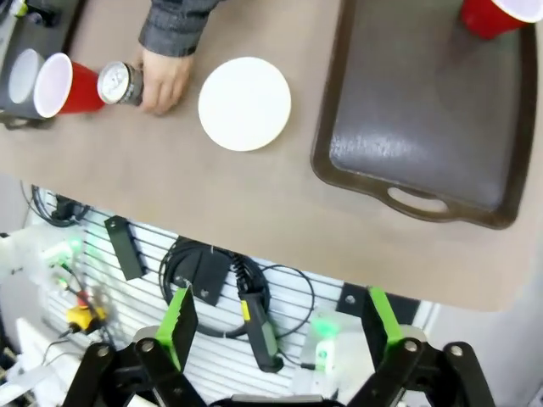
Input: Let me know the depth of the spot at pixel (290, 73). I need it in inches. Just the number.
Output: 14.8
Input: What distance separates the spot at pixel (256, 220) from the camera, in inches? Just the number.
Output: 16.4
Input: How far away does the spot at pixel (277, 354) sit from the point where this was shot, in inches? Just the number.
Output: 22.4
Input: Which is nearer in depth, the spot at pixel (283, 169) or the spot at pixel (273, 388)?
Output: spot at pixel (283, 169)
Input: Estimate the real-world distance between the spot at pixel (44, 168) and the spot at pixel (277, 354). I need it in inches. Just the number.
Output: 23.9
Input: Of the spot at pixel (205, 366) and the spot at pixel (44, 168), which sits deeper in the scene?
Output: spot at pixel (205, 366)
